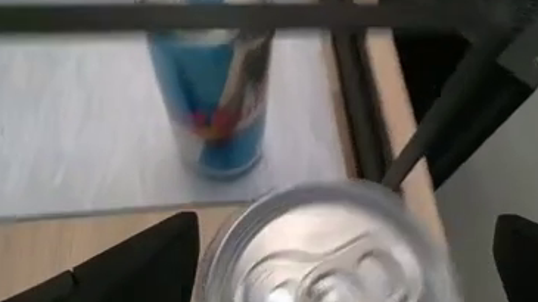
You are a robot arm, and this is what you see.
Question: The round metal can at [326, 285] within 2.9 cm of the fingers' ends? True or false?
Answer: True

